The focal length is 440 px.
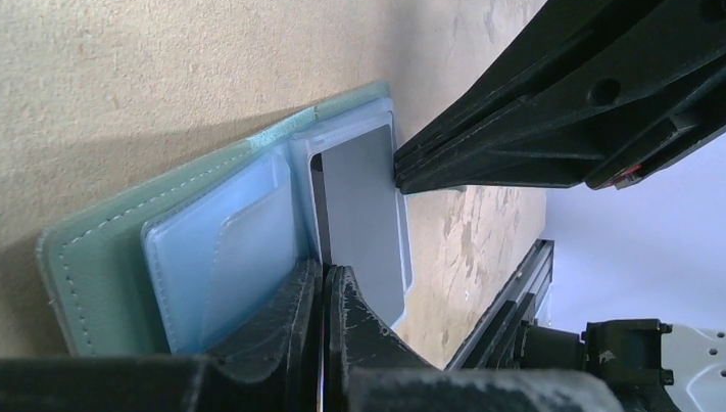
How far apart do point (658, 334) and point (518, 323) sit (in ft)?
0.41

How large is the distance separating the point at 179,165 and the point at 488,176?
124 millimetres

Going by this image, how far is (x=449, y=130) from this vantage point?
0.17 m

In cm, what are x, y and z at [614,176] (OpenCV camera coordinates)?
(10.0, -1.2, 17.8)

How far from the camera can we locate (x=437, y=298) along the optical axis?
0.29m

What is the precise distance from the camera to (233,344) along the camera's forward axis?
0.263 feet

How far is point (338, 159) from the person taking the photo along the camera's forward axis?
15.0 centimetres

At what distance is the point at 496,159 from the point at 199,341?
0.423 ft

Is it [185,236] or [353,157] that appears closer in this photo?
[185,236]

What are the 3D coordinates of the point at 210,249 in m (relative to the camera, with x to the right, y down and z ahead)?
(-0.038, 0.011, 0.108)

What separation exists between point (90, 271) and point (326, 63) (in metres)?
0.11

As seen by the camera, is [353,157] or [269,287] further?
[353,157]

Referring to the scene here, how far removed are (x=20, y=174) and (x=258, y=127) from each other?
6.7cm

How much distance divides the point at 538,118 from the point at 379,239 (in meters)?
0.07

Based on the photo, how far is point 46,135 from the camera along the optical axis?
0.278ft

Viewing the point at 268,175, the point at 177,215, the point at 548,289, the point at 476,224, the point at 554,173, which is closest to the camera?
the point at 177,215

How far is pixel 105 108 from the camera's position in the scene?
3.72 inches

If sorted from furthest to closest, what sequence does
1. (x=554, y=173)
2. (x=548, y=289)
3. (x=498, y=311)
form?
1. (x=548, y=289)
2. (x=498, y=311)
3. (x=554, y=173)

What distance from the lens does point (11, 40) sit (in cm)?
7.8

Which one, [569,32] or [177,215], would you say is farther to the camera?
[569,32]

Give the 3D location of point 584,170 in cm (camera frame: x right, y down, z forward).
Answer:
(9.2, -1.5, 18.5)

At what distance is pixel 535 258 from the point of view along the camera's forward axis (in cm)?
63.7

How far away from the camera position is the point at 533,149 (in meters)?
0.17
